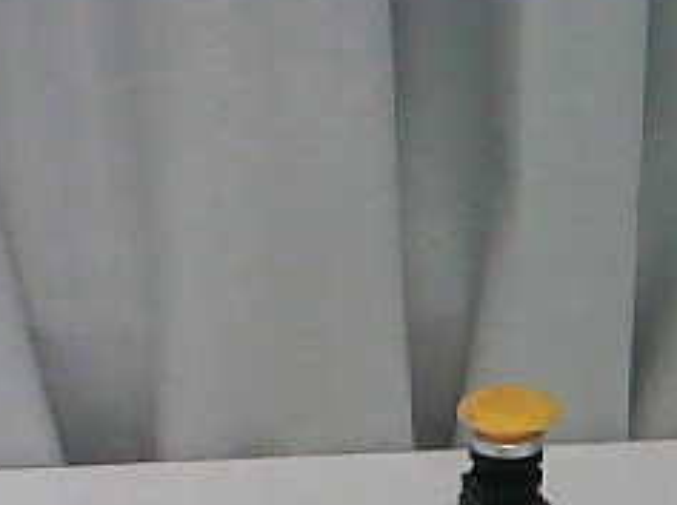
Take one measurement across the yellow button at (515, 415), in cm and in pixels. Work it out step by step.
Real size ≈ 3.8 cm
Edge pixels: (458, 415), (558, 415)
Size in pixels = 558 - 458 = 100 px
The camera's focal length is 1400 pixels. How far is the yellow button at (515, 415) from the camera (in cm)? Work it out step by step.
Depth = focal length × real size / size in pixels = 1400 × 3.8 / 100 = 53.2 cm
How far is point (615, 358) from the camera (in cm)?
66.5
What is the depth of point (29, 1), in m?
0.594
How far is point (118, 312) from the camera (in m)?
0.660
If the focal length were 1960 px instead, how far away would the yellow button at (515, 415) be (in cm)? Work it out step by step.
Depth = focal length × real size / size in pixels = 1960 × 3.8 / 100 = 74.5 cm
